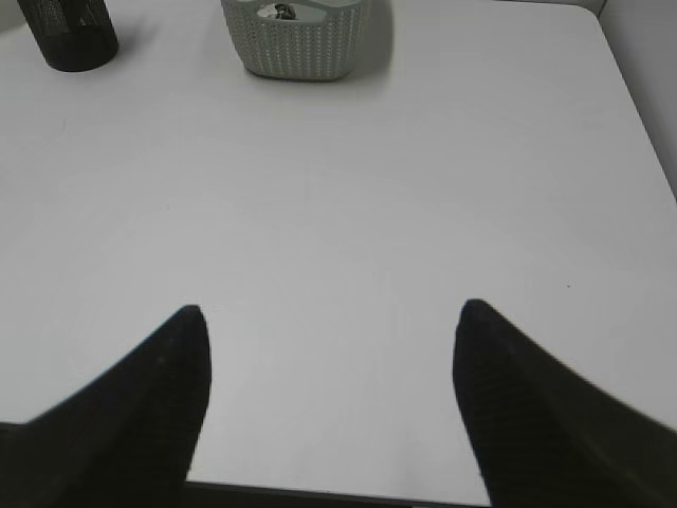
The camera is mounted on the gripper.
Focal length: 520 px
[request] Please tell me the depth of the spot at pixel (535, 312) as seen from the camera.
(1) 60.7 centimetres (2) 38.0 centimetres
[reply] 2
[request] Give the depth of the green basket at pixel (297, 39) relative to the camera.
(1) 83.3 centimetres (2) 49.5 centimetres (3) 29.4 centimetres (4) 17.5 centimetres
[reply] 2
[request] how far is the green basket at pixel (297, 39) from the spot at pixel (635, 377) in real life
(1) 4.8 centimetres (2) 39.5 centimetres (3) 19.5 centimetres (4) 9.7 centimetres
[reply] 2
[request] Measure the straight-line distance from the spot at pixel (535, 312) to the spot at pixel (354, 146).
(1) 13.0 centimetres (2) 21.7 centimetres (3) 7.8 centimetres
[reply] 2
[request] Which of these is closer to the viewer: the spot at pixel (354, 146) or the spot at pixel (635, 377)?
(1) the spot at pixel (635, 377) (2) the spot at pixel (354, 146)
[reply] 1
